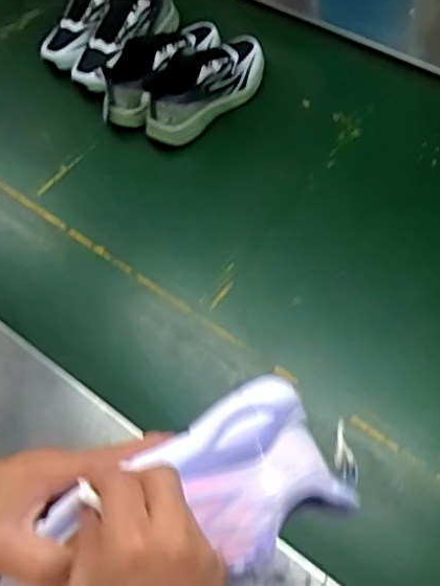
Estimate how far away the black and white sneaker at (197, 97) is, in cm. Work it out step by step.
Opposite edges: (145, 128), (260, 44)
Real size across the line of sight ≈ 25.2 cm
Size in pixels = √((260 − 145)² + (128 − 44)²) = 142 px
Focal length ≈ 600 px
Distance from the camera = focal length × real size ÷ size in pixels = 600 × 25.2 ÷ 142 = 106.5 cm
